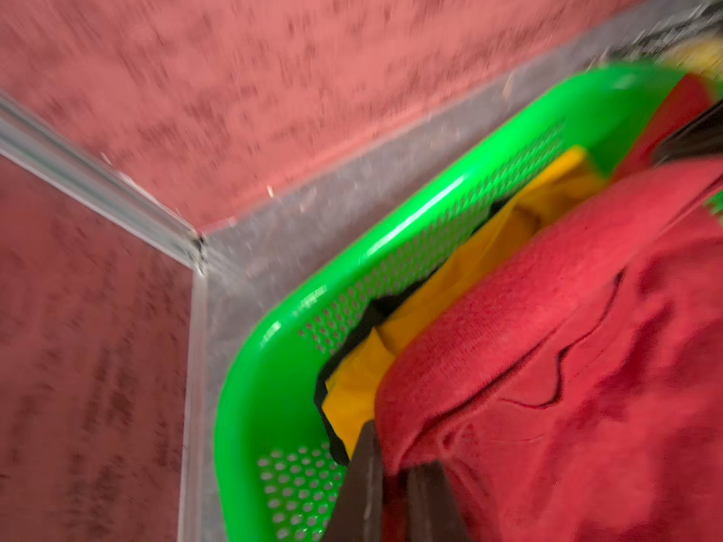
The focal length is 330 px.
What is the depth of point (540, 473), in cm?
17.2
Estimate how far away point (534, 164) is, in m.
0.26
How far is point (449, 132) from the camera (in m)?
0.40
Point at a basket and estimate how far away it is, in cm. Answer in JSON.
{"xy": [279, 476], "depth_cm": 19.8}
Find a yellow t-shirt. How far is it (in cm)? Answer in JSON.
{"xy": [567, 183], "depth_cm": 25.3}
